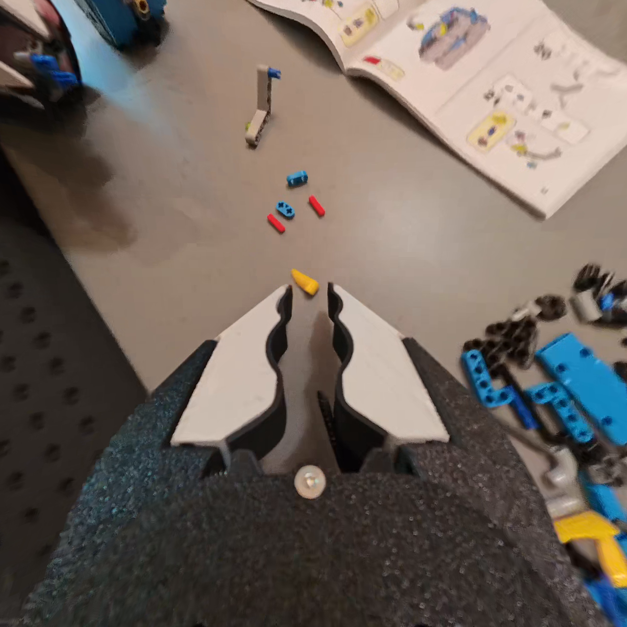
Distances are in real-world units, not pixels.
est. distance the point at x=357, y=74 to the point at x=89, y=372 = 280 mm.
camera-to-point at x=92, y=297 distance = 190 mm.
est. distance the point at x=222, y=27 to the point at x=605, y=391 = 388 mm.
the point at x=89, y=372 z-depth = 160 mm.
